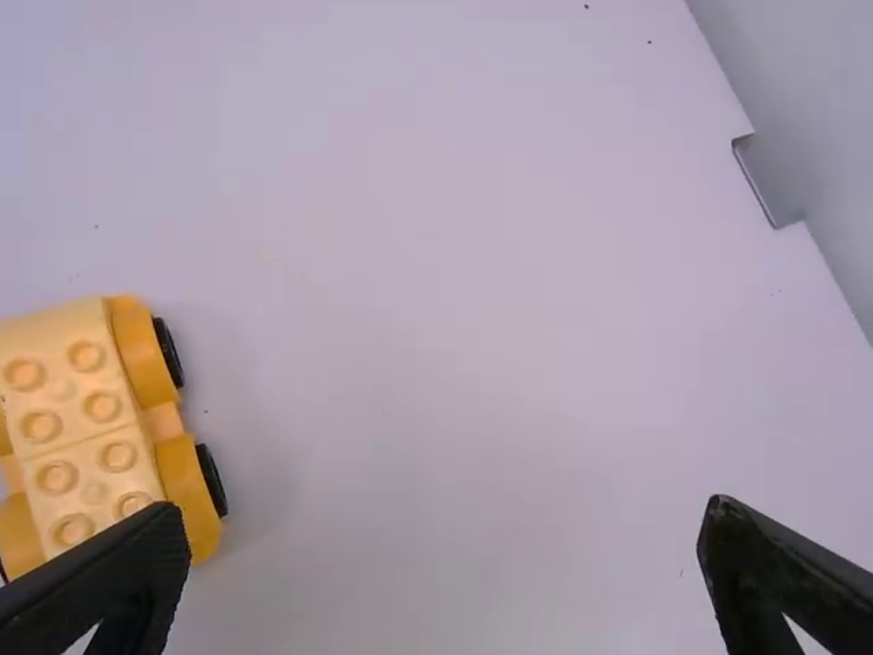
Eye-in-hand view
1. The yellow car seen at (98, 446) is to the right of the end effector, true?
no
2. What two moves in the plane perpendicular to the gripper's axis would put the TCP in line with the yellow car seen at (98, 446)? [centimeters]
The gripper should go 10.1 centimeters to the left and 2.5 centimeters down.
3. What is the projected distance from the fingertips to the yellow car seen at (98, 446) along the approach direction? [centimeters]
About 5.5 centimeters, forward only.
